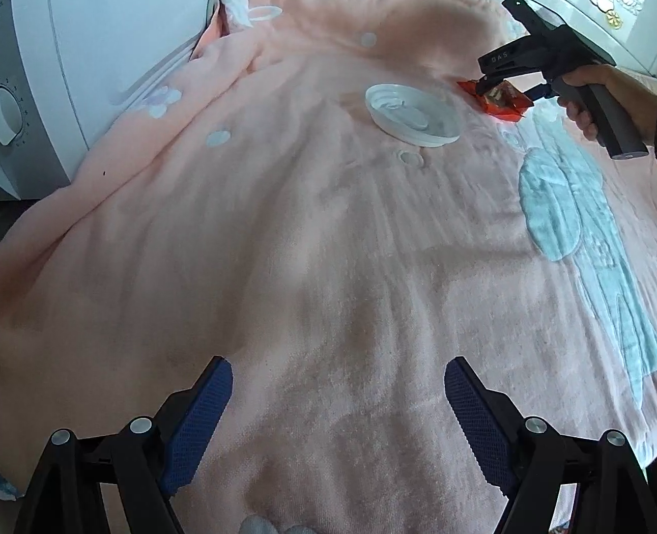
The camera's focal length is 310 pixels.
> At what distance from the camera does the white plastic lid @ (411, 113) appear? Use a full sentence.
From where the picture was taken, the white plastic lid @ (411, 113) is about 27.5 centimeters away.
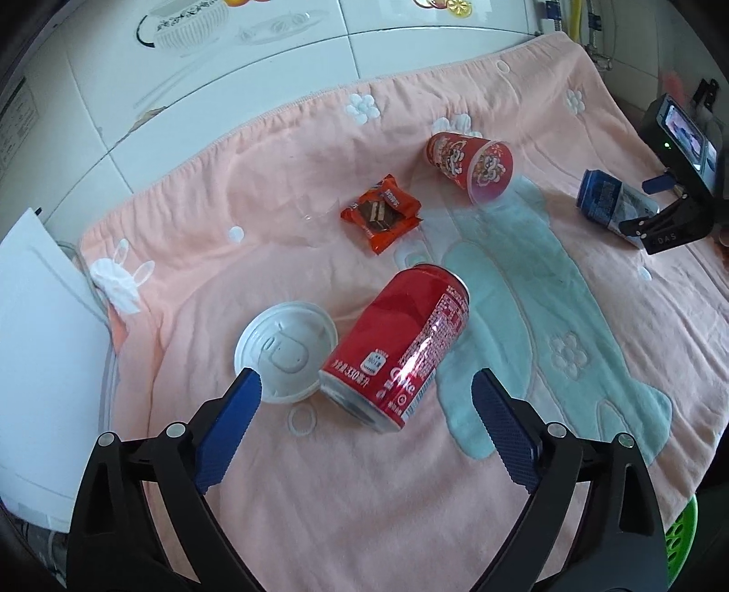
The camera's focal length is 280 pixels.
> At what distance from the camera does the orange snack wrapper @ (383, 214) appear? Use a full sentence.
From where the picture was taken, the orange snack wrapper @ (383, 214) is about 29.3 centimeters away.
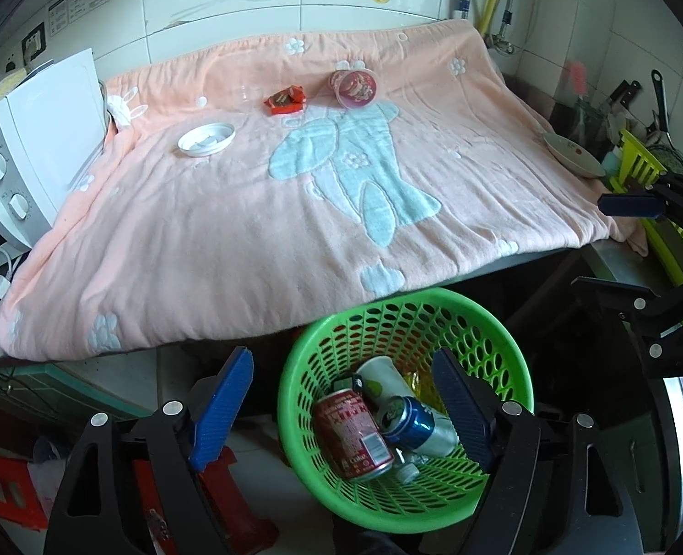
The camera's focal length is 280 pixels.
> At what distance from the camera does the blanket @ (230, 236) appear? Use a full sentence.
From where the picture was taken, the blanket @ (230, 236) is about 25.9 centimeters away.
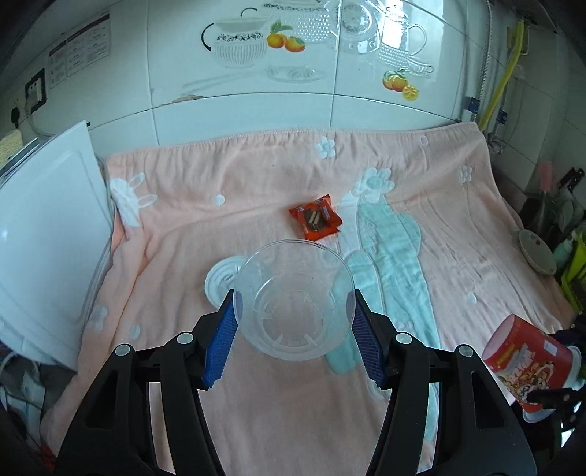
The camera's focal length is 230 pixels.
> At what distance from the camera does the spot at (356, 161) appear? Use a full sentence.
From where the picture was taken, the spot at (356, 161) is about 40.6 centimeters away.
